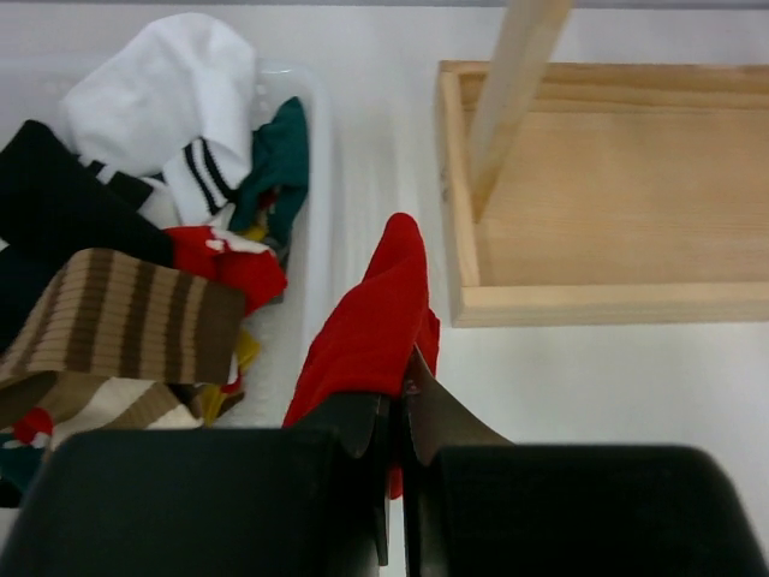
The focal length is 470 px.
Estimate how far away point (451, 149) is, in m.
0.38
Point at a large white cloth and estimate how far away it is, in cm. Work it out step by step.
Position in the image: (166, 105)
Opposite edges: (131, 174), (227, 26)
Size in the image = √((227 − 131)² + (174 − 26)²) = 176 px
Physical size ≈ 13.2 cm
Distance from the camera = focal length × physical size ÷ size in the image = 470 × 13.2 ÷ 176 = 35.2 cm
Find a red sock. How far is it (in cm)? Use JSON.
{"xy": [362, 349], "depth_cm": 11.4}
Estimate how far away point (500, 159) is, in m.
0.33
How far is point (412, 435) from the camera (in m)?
0.08
